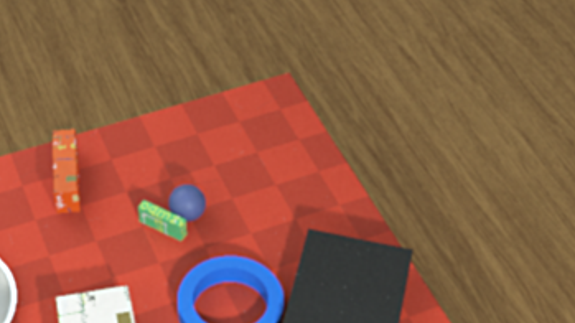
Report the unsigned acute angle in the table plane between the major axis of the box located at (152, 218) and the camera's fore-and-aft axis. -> ~65°
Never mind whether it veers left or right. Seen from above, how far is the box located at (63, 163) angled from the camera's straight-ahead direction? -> ~11°
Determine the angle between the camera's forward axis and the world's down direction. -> ~42°
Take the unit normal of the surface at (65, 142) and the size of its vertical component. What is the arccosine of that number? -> ~0°
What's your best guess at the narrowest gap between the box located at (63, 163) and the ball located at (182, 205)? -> ~0.097 metres
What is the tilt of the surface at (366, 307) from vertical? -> ~90°
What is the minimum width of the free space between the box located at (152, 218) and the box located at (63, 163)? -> ~0.067 metres
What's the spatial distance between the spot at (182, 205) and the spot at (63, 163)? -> ~0.142 metres
